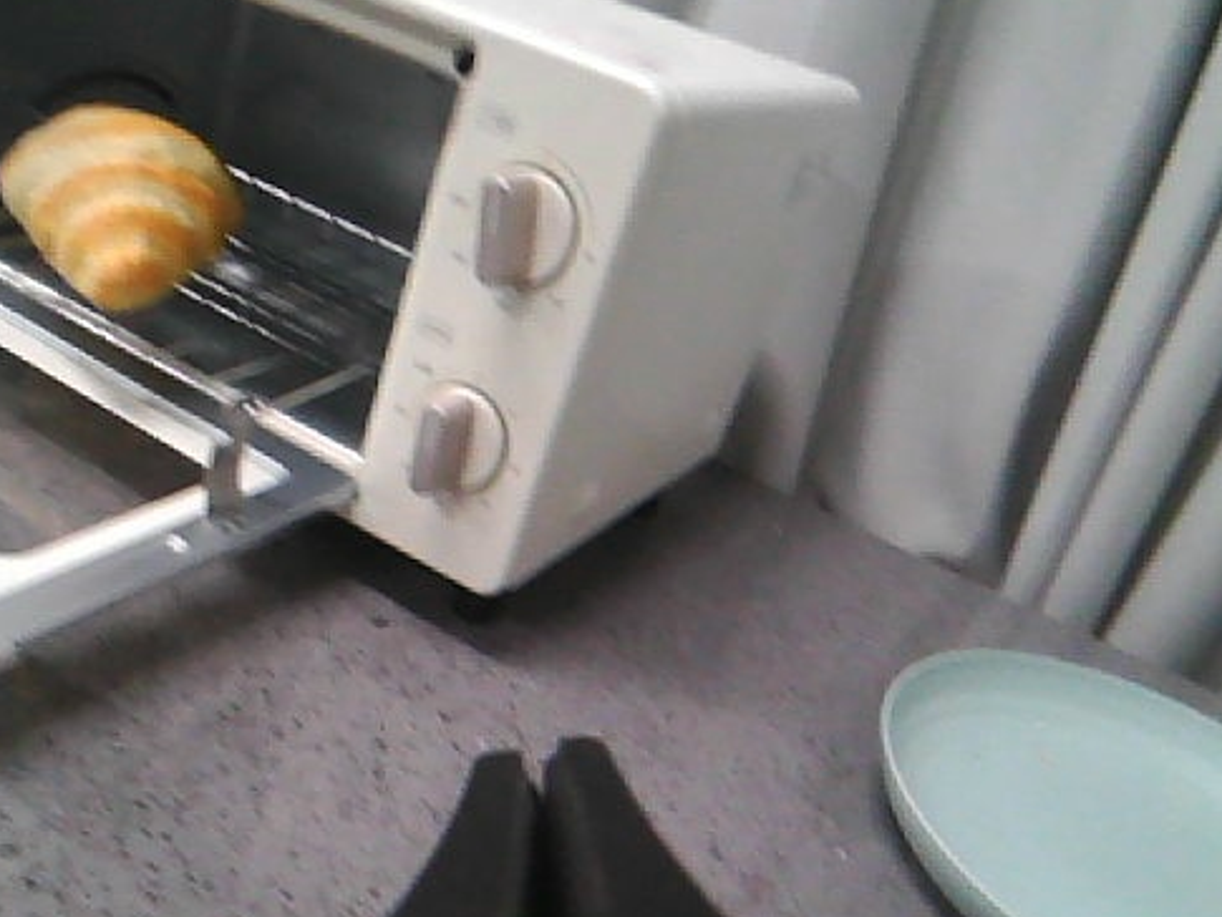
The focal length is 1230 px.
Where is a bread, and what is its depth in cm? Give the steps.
Pixel: (119, 195)
Endpoints: (44, 254), (195, 136)
Apparent span = √((195 - 44)² + (254 - 136)²) = 192 px
Physical span ≈ 7.2 cm
Distance = focal length × physical span / apparent span = 1230 × 7.2 / 192 = 46.1 cm
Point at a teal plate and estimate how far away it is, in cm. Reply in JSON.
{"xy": [1132, 850], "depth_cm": 43.5}
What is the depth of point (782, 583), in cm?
55.8
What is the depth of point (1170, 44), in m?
0.535
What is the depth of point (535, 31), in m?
0.368
